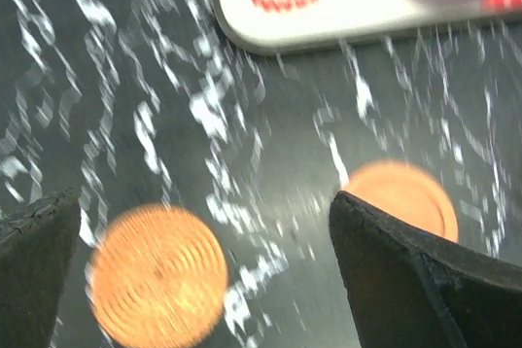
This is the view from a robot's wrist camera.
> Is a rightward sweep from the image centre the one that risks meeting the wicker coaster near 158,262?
no
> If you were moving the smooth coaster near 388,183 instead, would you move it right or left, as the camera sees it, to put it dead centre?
left
